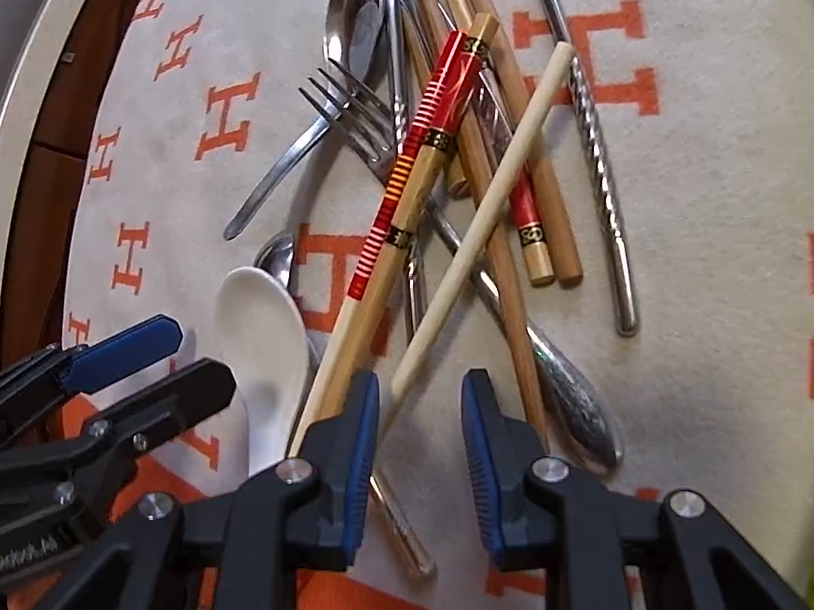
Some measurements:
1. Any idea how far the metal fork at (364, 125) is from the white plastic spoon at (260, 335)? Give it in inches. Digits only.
3.3
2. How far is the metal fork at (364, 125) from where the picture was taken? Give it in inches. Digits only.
6.4
